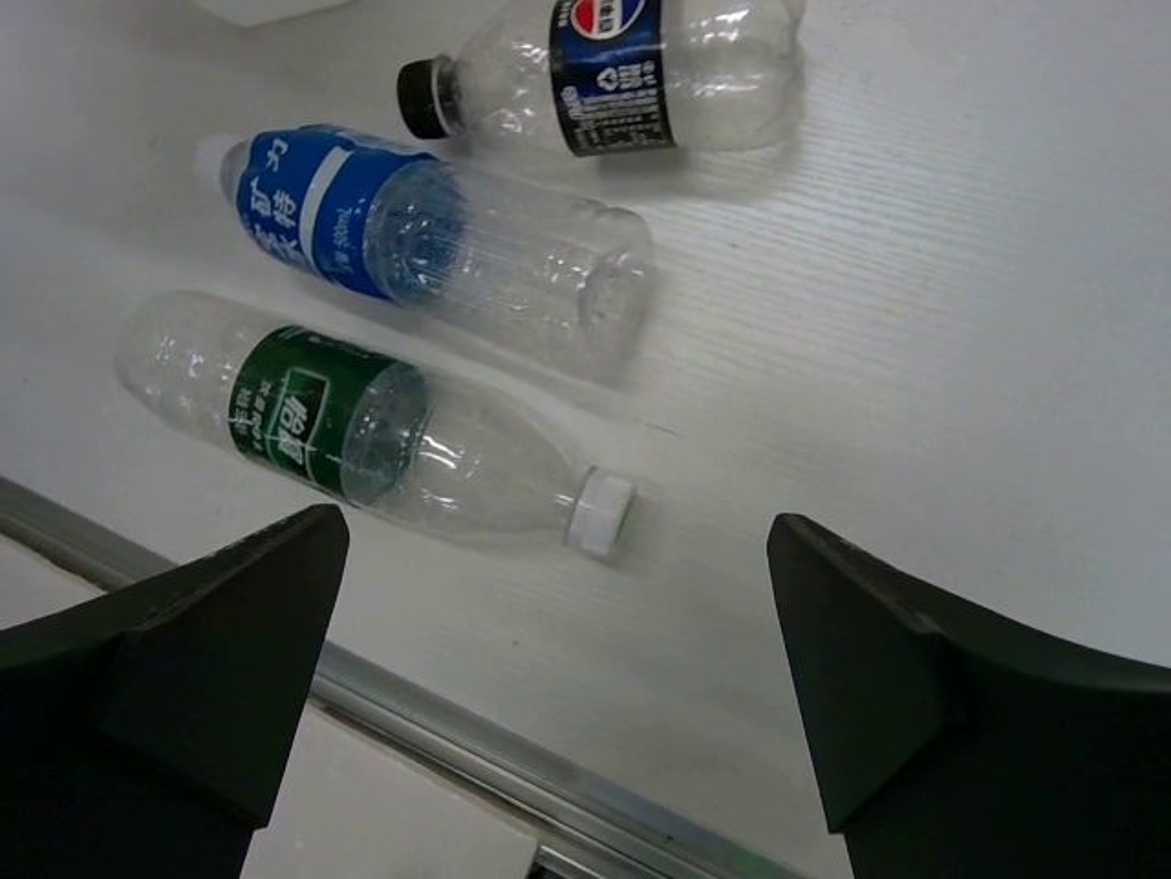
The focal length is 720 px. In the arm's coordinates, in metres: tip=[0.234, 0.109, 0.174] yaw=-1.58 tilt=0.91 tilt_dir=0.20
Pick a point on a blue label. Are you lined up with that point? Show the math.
Blue label: pixel (604, 41)
Spot straight below the gripper: (672, 486)
Gap right in the image ≈ -0.014 m
Gap up in the image ≈ 0.157 m
Image right, in the arm's axes = (cos(yaw), sin(yaw)) = (cos(-1.58), sin(-1.58)) = (-0.009, -1.000)
Image up, in the arm's axes = (-sin(yaw), cos(yaw)) = (1.000, -0.009)
Move = gap right × image right + gap up × image up = -0.014 × (-0.009, -1.000) + 0.157 × (1.000, -0.009) = (0.157, 0.013) m
Goal = tip + move = (0.234, 0.109) + (0.157, 0.013) = (0.391, 0.122) m
Length of the move = √(0.157² + 0.013²) = 0.158 m
Lined up (within 0.02 m)? 0.158 ≥ 0.02, so no
